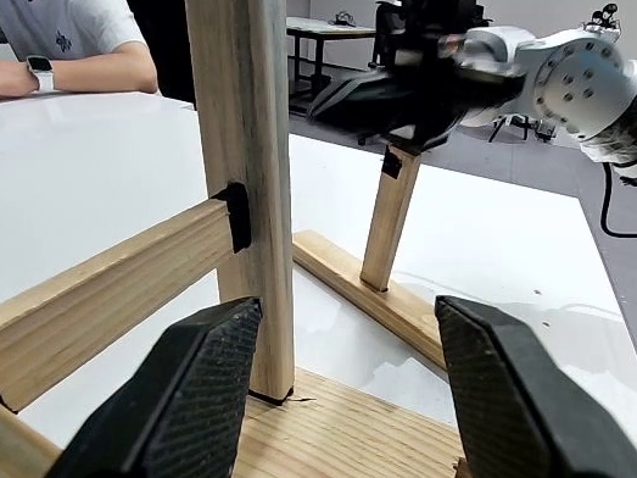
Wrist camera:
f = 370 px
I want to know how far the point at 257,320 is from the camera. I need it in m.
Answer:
0.102 m
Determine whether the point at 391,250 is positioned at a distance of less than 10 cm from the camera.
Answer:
nope
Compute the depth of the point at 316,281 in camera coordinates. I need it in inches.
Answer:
13.9 in
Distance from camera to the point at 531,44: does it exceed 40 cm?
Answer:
nope
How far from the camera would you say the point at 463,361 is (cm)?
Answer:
7.7 cm
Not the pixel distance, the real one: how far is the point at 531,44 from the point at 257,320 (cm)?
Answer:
26.7 cm
